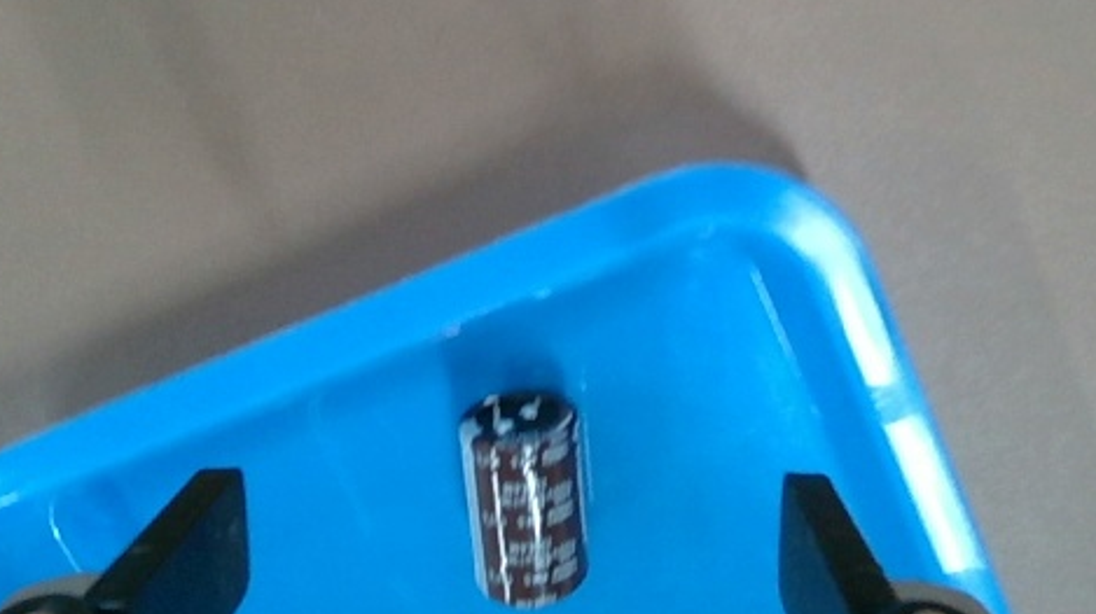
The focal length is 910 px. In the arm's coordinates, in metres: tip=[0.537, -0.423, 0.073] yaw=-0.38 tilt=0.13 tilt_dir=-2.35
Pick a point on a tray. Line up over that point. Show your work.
Tray: at (751, 314)
Spot straight below the gripper: (546, 354)
Error right in the image ≈ 0.053 m
Error up in the image ≈ 0.012 m
Image right, in the arm's axes = (cos(yaw), sin(yaw)) = (cos(-0.38), sin(-0.38)) = (0.929, -0.371)
Image up, in the arm's axes = (-sin(yaw), cos(yaw)) = (0.371, 0.929)
Move = error right × image right + error up × image up = 0.053 × (0.929, -0.371) + 0.012 × (0.371, 0.929) = (0.054, -0.009) m
Target = tip + move = (0.537, -0.423) + (0.054, -0.009) = (0.591, -0.432) m
Length of the move = √(0.054² + (-0.009)²) = 0.055 m
Lined up already (within 0.02 m)? 0.055 ≥ 0.02, so no
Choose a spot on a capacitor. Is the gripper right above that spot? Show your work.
Capacitor: at (529, 500)
Spot straight below the gripper: (546, 354)
Error right in the image ≈ -0.003 m
Error up in the image ≈ -0.026 m
Image right, in the arm's axes = (cos(yaw), sin(yaw)) = (cos(-0.38), sin(-0.38)) = (0.929, -0.371)
Image up, in the arm's axes = (-sin(yaw), cos(yaw)) = (0.371, 0.929)
Move = error right × image right + error up × image up = -0.003 × (0.929, -0.371) + (-0.026) × (0.371, 0.929) = (-0.012, -0.023) m
Target = tip + move = (0.537, -0.423) + (-0.012, -0.023) = (0.525, -0.446) m
Length of the move = √((-0.012)² + (-0.023)²) = 0.026 m
Lined up (within 0.02 m)? 0.026 ≥ 0.02, so no
